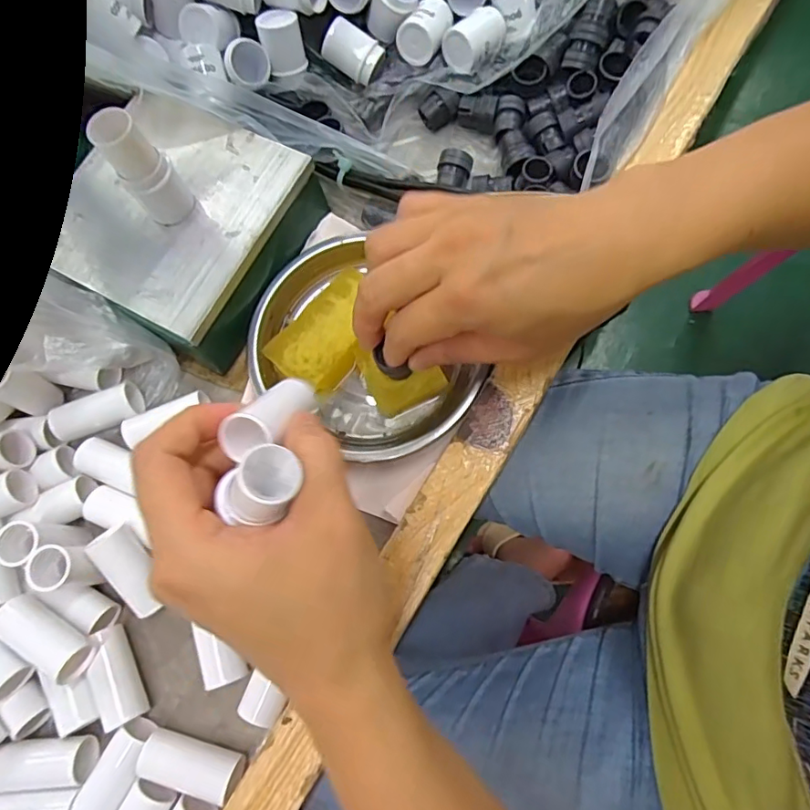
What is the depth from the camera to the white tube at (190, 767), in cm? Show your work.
Edges: (143, 747), (238, 778)
Actual size parallel to the image plane ≈ 4.9 cm
Size in pixels = √((238 - 143)² + (778 - 747)²) = 100 px
Focal length ≈ 530 px
Distance = focal length × actual size / size in pixels = 530 × 4.9 / 100 = 26.0 cm
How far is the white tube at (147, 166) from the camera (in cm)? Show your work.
Edges: (95, 113), (185, 220)
Actual size parallel to the image plane ≈ 7.0 cm
Size in pixels = √((185 - 95)² + (220 - 113)²) = 140 px
Distance = focal length × actual size / size in pixels = 530 × 7.0 / 140 = 26.5 cm
